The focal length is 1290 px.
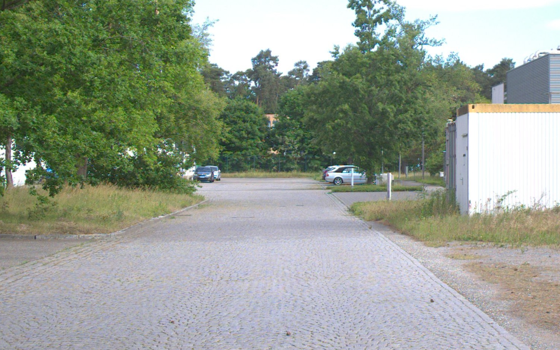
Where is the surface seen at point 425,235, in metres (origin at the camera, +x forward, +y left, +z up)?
(26.63, -3.01, -1.23)

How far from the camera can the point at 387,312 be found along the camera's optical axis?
13004 millimetres

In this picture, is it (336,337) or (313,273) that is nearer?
(336,337)

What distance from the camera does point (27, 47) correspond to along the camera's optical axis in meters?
31.3

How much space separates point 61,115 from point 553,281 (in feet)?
49.7

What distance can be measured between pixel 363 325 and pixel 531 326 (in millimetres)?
1556

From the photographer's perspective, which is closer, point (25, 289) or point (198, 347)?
point (198, 347)

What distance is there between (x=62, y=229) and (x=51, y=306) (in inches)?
572

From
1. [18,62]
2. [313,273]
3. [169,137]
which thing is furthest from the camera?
[169,137]

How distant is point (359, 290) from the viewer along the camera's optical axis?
50.4 feet

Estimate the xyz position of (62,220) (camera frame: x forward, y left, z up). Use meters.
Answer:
(29.82, 5.01, -1.04)

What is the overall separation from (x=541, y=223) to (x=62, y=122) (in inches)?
394

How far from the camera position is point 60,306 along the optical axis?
46.3 feet

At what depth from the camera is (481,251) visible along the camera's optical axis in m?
21.9

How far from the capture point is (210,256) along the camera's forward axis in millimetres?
21358

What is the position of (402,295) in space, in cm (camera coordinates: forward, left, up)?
(1477, -140, -137)

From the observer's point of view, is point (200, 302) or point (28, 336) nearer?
point (28, 336)

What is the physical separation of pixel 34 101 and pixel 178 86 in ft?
66.3

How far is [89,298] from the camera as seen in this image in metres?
14.9

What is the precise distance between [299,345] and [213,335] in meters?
1.01

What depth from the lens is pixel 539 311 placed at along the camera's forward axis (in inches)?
516

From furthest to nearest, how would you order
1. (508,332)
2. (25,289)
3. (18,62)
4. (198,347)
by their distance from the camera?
(18,62) > (25,289) > (508,332) > (198,347)

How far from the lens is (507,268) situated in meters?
18.9
